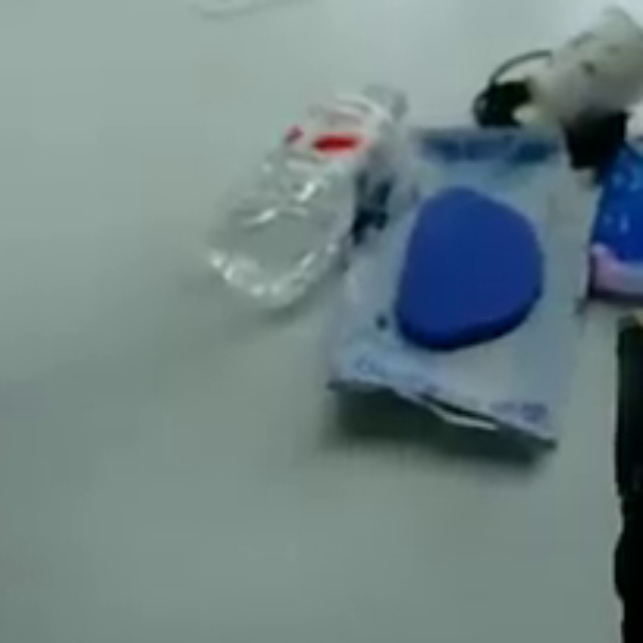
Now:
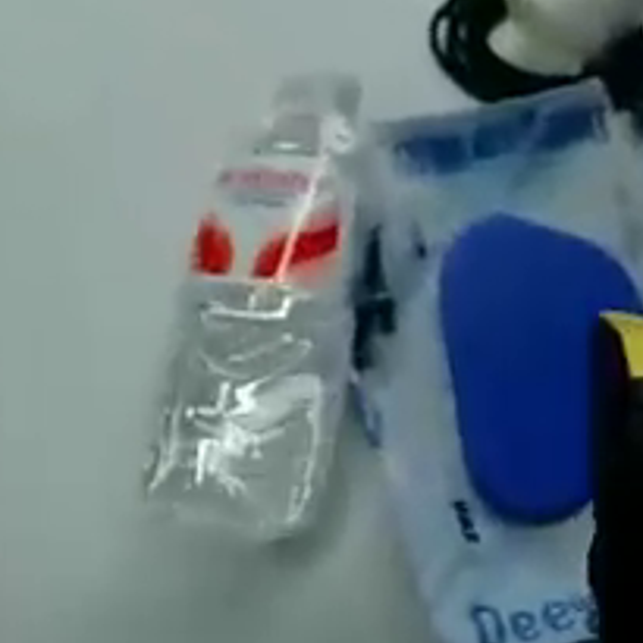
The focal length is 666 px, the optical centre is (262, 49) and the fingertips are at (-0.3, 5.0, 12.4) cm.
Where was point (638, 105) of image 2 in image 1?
[601, 164]
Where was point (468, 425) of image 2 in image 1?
[406, 285]
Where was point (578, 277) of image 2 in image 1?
[505, 230]
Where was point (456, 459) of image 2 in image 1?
[390, 297]
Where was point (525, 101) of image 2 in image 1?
[507, 131]
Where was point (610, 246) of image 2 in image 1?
[535, 221]
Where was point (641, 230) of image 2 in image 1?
[558, 217]
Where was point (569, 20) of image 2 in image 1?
[557, 97]
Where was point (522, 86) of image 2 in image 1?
[519, 135]
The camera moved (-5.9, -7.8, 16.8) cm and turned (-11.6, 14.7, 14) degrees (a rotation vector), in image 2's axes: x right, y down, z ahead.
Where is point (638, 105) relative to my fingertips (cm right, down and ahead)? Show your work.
In image 1: (601, 164)
Lens distortion: significant, but it mostly cancels in the depth
Corrected for the turn = (601, 164) rotated by (11.6, -14.7, -14) degrees = (407, -33)
Disparity in x = 407 − 638 = -231 px
Pixels from centre = 407 − 262 = 145 px
Depth = (focal length × move right − pixels from centre × move ahead) / disparity = (666 × (-5.9) − 145 × 16.8) / (-231) = (-3929.4 − 2436) / (-231) = -6365.4 / (-231) = 27.6 cm
Right of the camera ≈ 17.6 cm
Down from the camera ≈ 2.6 cm
Offset = (right, down, depth) − fingertips = (17.6, 2.6, 27.6) − (-0.3, 5.0, 12.4) = (17.9, -2.4, 15.2) cm
Would the fingertips close on that exact spot? no
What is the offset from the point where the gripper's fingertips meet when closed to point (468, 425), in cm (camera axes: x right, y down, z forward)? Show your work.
In image 1: (406, 285)
Lens distortion: too large to triangulate
Depth by eye ≈ 17.6 cm
Right of the camera ≈ 6.4 cm
Down from the camera ≈ 11.6 cm
Offset = (right, down, depth) − fingertips = (6.4, 11.6, 17.6) − (-0.3, 5.0, 12.4) = (6.7, 6.6, 5.2) cm
Would the fingertips close on that exact spot? no
